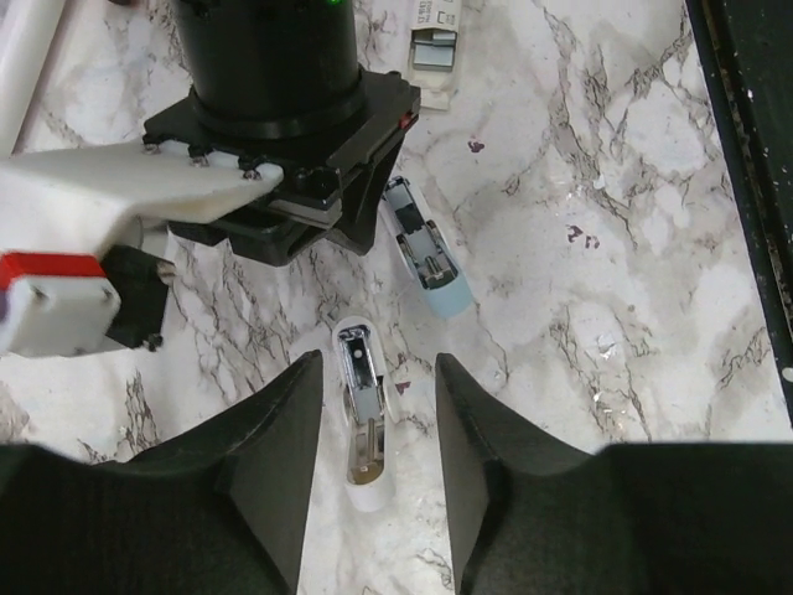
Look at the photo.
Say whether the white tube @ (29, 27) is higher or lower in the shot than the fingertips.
Higher
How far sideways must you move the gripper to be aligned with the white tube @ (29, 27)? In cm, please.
Left: 23.9 centimetres
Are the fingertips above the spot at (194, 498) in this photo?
Yes
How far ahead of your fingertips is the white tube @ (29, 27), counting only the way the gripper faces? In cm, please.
26.4 centimetres
